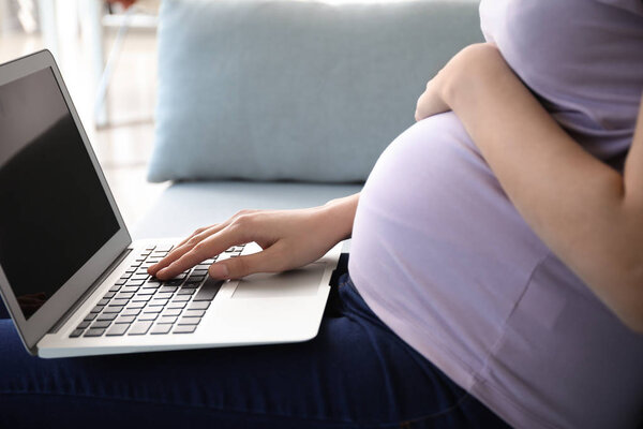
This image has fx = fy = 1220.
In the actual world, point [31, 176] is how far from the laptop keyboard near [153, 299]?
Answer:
I get 15.1 centimetres.
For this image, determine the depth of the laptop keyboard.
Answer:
Roughly 106.3 centimetres from the viewpoint.
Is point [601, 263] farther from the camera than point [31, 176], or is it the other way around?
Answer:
It would be point [31, 176].
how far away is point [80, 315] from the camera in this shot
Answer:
103.4 centimetres, roughly.
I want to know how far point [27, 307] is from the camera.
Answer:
About 98.3 centimetres from the camera.
